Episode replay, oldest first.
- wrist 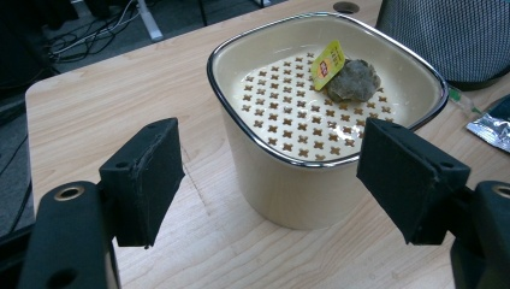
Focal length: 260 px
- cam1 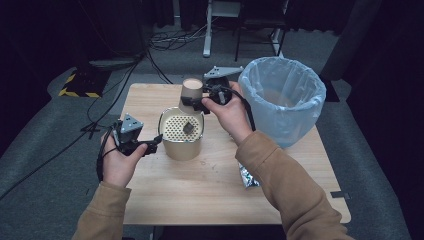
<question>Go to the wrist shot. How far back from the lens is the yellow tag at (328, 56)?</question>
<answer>19.7 cm.</answer>
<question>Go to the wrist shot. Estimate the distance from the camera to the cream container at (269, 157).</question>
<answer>14.4 cm.</answer>
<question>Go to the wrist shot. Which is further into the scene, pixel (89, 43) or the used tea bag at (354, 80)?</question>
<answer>Pixel (89, 43).</answer>
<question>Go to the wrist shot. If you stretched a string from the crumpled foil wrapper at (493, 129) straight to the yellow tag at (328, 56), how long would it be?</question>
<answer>24.5 cm.</answer>
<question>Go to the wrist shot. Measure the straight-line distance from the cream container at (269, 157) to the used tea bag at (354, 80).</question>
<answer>9.0 cm.</answer>
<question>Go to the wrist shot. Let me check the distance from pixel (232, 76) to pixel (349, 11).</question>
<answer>39.4 cm.</answer>
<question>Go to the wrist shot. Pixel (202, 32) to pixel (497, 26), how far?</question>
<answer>40.4 cm.</answer>
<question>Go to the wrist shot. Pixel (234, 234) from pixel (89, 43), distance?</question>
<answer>185.5 cm.</answer>
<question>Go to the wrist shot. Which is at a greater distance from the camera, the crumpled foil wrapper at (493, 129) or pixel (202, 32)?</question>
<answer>Pixel (202, 32).</answer>
